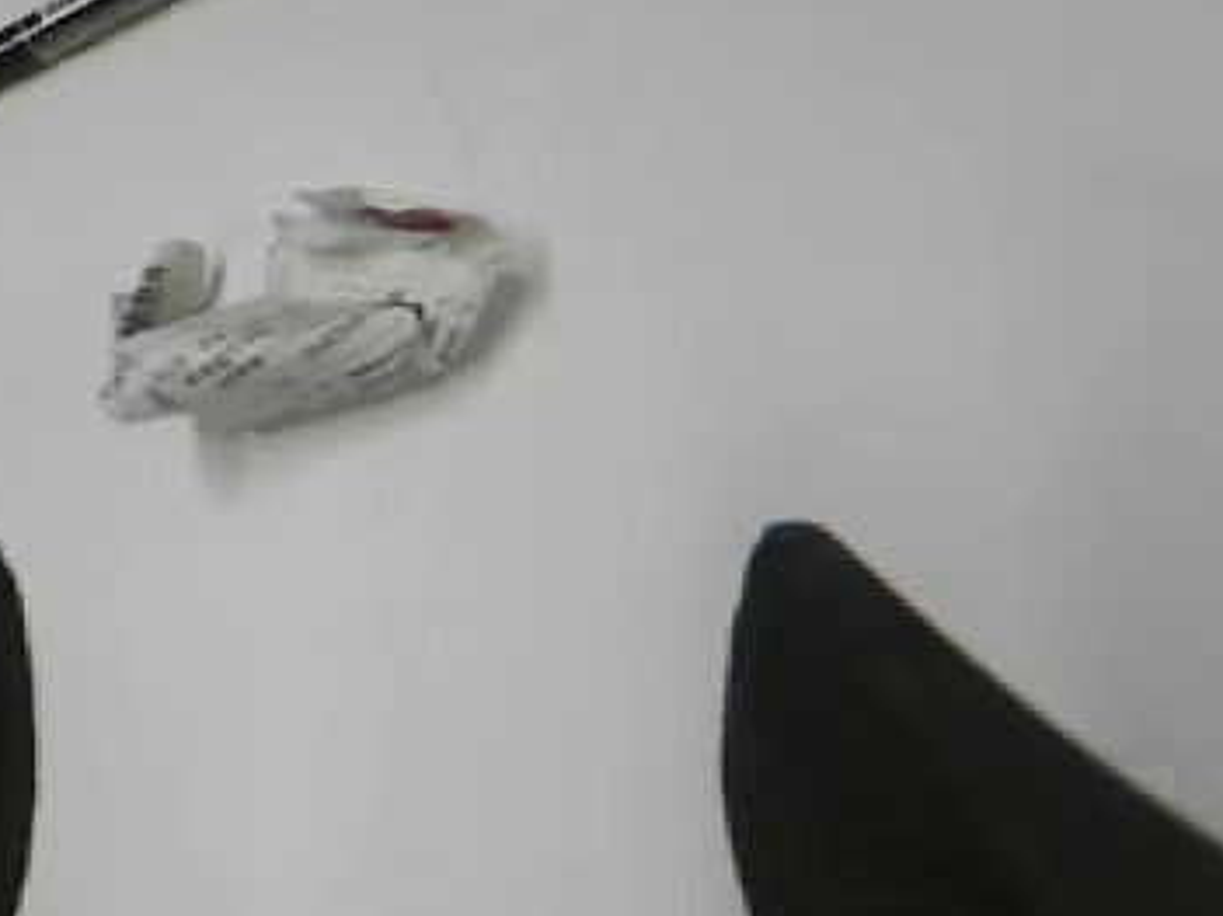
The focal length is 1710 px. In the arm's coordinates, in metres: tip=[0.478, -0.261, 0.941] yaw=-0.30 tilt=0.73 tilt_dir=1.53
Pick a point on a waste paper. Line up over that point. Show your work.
Waste paper: at (304, 311)
Going straight down, the gripper lands at: (594, 733)
Error right in the picture ~ -0.043 m
Error up in the picture ~ 0.068 m
Picture right, in the arm's axes = (cos(yaw), sin(yaw)) = (cos(-0.30), sin(-0.30)) = (0.955, -0.296)
Picture up, in the arm's axes = (-sin(yaw), cos(yaw)) = (0.296, 0.955)
Move = error right * picture right + error up * picture up = -0.043 * (0.955, -0.296) + 0.068 * (0.296, 0.955) = (-0.021, 0.078) m
Target = tip + move = (0.478, -0.261) + (-0.021, 0.078) = (0.457, -0.183) m
Length of the move = sqrt((-0.021)**2 + 0.078**2) = 0.081 m
Lined up before the move (within 0.02 m)? 0.081 >= 0.02, so no
